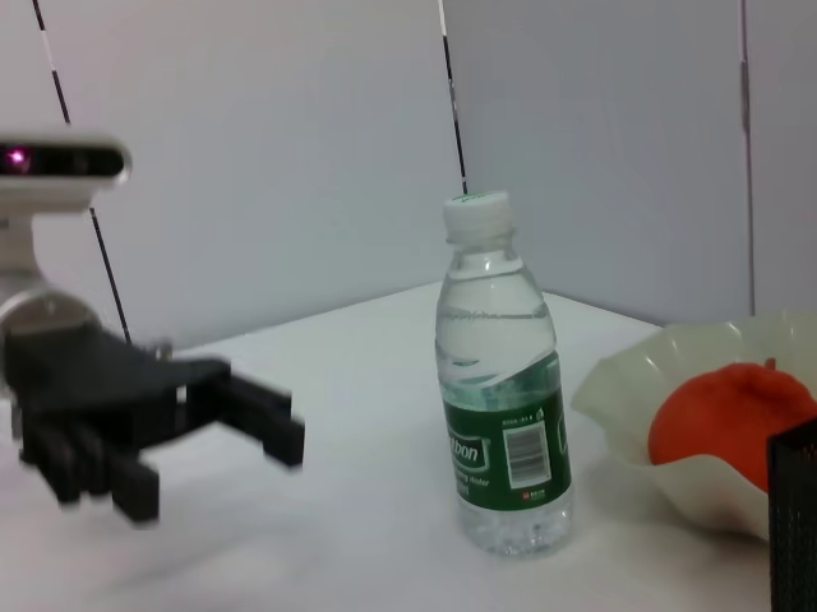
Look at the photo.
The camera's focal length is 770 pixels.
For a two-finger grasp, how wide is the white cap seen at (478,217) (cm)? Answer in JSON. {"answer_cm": 3}
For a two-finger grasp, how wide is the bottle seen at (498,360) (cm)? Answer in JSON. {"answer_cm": 6}
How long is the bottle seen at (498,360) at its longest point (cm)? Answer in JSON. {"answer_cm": 18}
